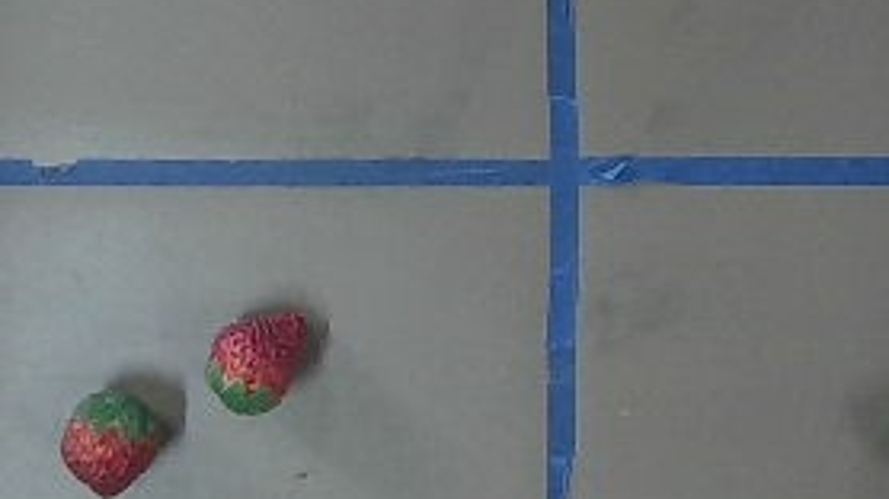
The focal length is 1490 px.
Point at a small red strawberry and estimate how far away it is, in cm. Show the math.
Position in the image: (116, 433)
Edges: (74, 474), (144, 404)
Apparent size = sqrt((144 - 74)**2 + (474 - 404)**2) = 99 px
True size ~ 3.2 cm
Depth = focal length * true size / apparent size = 1490 * 3.2 / 99 = 48.2 cm
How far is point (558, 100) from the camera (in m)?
0.521
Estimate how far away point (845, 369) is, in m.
0.518
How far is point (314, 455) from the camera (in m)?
0.529
